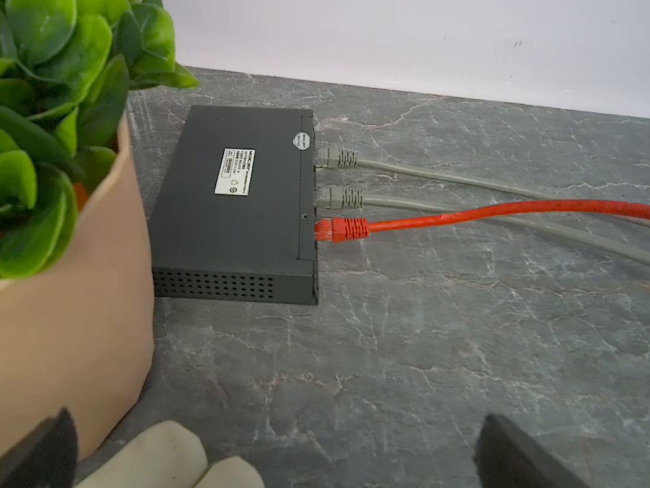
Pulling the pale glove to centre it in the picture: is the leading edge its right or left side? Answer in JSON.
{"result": "right"}
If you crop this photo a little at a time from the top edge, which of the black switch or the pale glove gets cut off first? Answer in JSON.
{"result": "the black switch"}
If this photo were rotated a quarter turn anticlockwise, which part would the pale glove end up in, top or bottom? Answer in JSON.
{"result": "bottom"}
